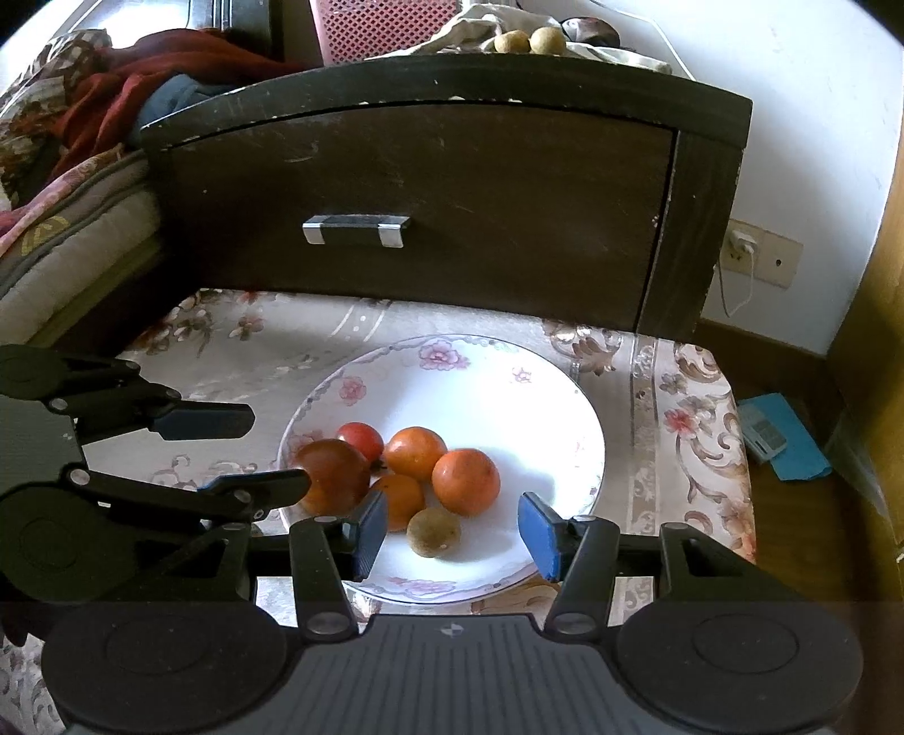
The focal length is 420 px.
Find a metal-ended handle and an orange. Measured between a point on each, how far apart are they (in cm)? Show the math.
Metal-ended handle: at (325, 228), depth ≈ 30.6 cm
Orange: at (466, 475), depth ≈ 20.6 cm
Offset across the image ≈ 20.7 cm
Depth offset = 30.6 − 20.6 = 10.0 cm
Straight-line distance = √(offset across the image² + depth offset²) = √(20.7² + 10.0²) = 23.0 cm
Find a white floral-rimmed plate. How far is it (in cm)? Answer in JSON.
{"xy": [494, 396], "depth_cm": 27.6}
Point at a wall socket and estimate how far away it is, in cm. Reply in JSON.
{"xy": [777, 261], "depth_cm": 53.4}
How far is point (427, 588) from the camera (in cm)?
17.5
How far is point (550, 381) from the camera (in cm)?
25.7
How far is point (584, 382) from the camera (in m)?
0.293
